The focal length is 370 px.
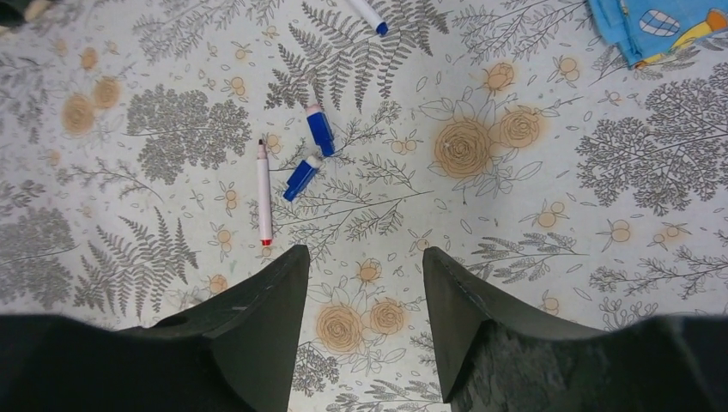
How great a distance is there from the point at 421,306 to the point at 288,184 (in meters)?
0.14

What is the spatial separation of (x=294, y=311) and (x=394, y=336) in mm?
186

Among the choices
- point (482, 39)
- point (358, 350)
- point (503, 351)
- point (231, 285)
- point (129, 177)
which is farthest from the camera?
point (129, 177)

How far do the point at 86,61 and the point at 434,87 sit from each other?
1.093 ft

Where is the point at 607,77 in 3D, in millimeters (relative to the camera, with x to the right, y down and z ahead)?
(160, -89, 246)

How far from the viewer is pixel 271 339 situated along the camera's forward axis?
3.75 inches

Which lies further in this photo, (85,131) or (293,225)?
(85,131)

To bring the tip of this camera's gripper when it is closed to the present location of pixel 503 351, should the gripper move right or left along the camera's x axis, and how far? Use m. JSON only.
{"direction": "right", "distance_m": 0.024}

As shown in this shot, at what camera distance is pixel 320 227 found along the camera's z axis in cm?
30.2

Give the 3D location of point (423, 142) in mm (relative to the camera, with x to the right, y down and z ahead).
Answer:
(42, -50, 278)

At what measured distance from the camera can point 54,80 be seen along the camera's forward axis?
36.3 cm

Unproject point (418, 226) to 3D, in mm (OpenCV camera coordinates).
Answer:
(39, 12, 282)

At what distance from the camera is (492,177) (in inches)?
10.52

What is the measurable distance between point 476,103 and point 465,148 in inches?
1.31

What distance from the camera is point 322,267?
0.30 m

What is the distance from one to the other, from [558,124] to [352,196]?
156mm

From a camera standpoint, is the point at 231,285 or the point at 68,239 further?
the point at 68,239

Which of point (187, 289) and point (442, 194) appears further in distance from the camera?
point (187, 289)

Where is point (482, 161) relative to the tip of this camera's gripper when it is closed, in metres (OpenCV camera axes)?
(0.084, -0.053, 0.119)

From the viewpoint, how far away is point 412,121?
0.28 meters

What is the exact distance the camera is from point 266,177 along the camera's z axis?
307 millimetres

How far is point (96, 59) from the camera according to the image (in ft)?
1.15

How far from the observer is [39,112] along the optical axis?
1.214 feet

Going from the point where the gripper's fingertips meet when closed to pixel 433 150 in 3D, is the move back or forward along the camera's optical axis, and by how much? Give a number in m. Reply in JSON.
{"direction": "forward", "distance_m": 0.127}

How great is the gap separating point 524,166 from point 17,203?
1.613ft

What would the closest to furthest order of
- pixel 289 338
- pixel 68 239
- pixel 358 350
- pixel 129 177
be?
pixel 289 338 < pixel 358 350 < pixel 129 177 < pixel 68 239

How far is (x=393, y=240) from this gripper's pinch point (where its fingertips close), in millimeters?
140
